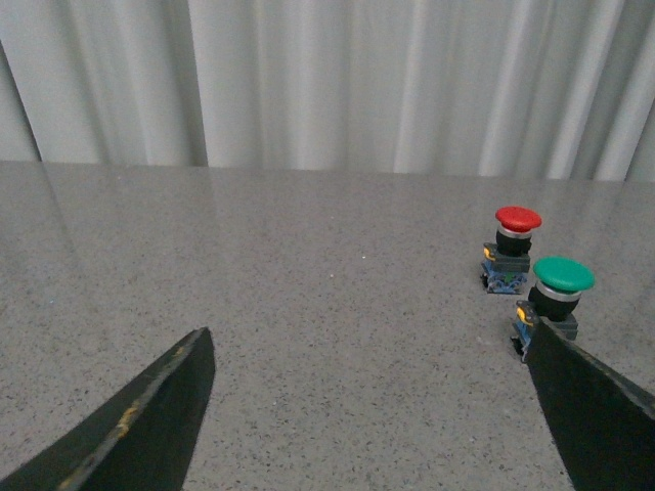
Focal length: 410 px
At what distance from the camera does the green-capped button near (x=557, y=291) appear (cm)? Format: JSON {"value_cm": 27.4}
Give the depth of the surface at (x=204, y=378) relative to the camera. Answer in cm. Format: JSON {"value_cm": 9.2}
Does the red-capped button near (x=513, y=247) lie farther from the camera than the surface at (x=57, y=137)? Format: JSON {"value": false}
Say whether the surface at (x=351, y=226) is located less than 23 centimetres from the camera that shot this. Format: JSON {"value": false}
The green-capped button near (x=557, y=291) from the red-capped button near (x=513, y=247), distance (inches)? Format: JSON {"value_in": 3.6}
